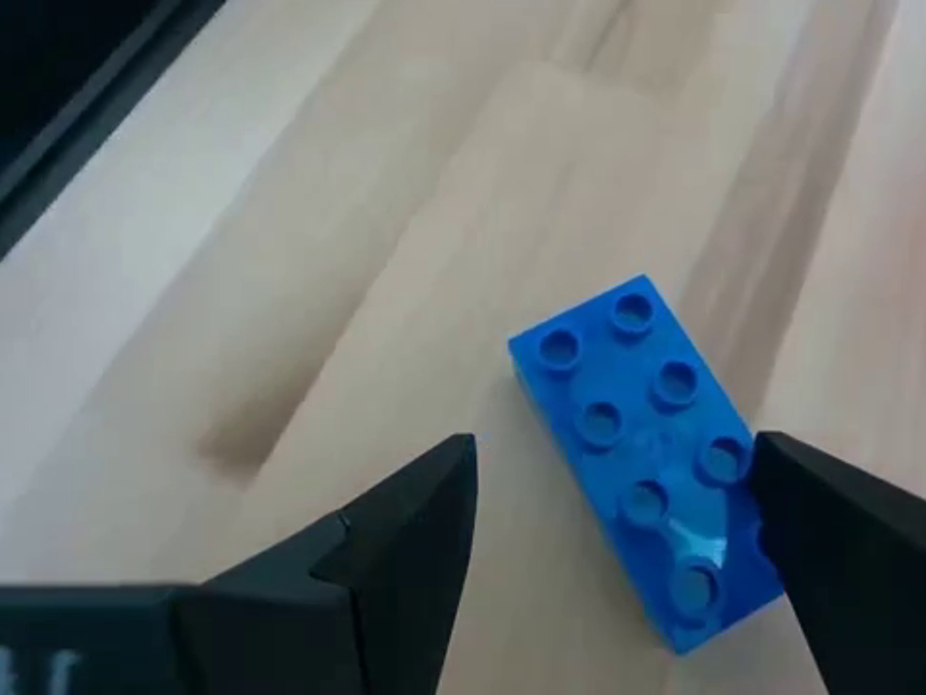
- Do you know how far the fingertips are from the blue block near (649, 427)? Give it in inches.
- 0.5 in.
